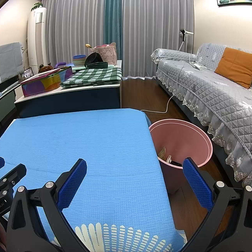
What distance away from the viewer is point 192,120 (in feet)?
2.62

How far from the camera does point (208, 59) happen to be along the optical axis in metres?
1.17

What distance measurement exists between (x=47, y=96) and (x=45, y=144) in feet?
0.75

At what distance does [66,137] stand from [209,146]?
49.5cm

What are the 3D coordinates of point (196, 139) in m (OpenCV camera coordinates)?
(0.291, 0.053, 0.427)

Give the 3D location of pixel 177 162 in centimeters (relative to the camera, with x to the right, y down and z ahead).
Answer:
(25.9, 18.5, 54.1)

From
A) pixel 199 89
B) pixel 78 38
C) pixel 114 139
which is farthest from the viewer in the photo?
pixel 78 38

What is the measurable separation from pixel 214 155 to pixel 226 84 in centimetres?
49.4

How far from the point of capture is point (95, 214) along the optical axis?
0.569 ft

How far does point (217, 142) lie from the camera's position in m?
0.51

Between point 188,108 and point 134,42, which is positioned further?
point 134,42

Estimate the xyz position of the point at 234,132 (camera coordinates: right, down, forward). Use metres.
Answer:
(0.499, 0.028, 0.376)

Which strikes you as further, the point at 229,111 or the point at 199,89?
the point at 199,89

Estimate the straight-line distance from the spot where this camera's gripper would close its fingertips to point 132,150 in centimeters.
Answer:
18.0

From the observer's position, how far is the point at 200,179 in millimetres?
70

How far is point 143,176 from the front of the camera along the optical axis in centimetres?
24.1

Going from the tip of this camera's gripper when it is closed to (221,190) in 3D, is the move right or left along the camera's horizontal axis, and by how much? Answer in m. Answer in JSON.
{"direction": "right", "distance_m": 0.052}

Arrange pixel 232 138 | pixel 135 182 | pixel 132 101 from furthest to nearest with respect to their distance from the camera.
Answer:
pixel 132 101 > pixel 232 138 > pixel 135 182

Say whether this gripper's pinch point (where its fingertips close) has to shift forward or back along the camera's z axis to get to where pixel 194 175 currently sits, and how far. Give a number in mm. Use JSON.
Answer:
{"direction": "back", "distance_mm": 50}

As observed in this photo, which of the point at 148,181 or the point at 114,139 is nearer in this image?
the point at 148,181

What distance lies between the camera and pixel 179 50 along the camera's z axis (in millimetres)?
1762

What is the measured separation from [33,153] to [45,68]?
50.0cm

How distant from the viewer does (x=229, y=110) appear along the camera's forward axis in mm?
409

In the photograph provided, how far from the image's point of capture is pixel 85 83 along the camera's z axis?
0.44m

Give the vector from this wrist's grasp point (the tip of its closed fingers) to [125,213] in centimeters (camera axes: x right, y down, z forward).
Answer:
(-1.4, 12.4, 4.8)

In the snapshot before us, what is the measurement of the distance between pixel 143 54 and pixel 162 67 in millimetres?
829

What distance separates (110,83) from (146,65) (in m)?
1.95
